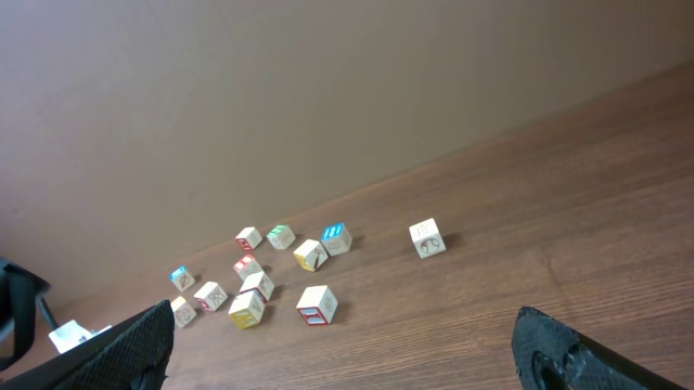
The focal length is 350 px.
[request] How much is the width of the blue-faced cube located at column 336, row 238? Answer in mm. Number only.
[reply] 37
[request] Which lies at the greater depth: the shell-and-W cube located at column 280, row 236 or the yellow-faced cube located at column 246, row 309?
[reply] shell-and-W cube
[request] Would the yellow-faced cube located at column 246, row 309 go between two walls 20 mm apart?
[reply] Nope.
